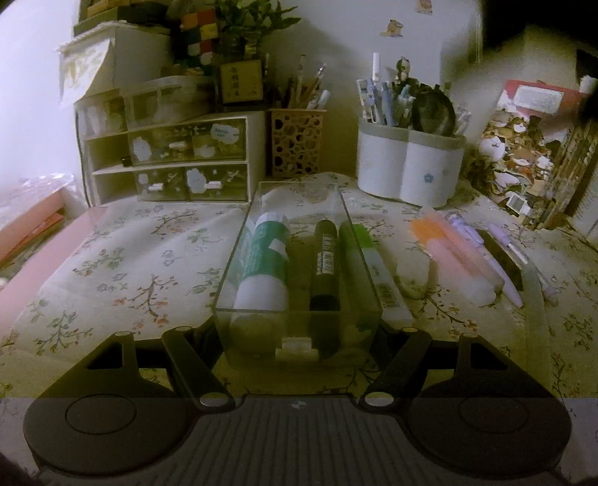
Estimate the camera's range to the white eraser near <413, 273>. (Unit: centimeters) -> roughly 19.1 centimeters
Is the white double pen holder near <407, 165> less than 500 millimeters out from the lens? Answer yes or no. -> yes
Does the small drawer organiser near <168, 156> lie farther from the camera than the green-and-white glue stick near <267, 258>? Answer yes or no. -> yes
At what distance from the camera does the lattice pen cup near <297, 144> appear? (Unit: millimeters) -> roughly 357 millimeters
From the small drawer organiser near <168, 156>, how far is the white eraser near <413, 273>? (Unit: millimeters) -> roughly 270 millimeters
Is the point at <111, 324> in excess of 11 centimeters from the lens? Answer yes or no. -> yes
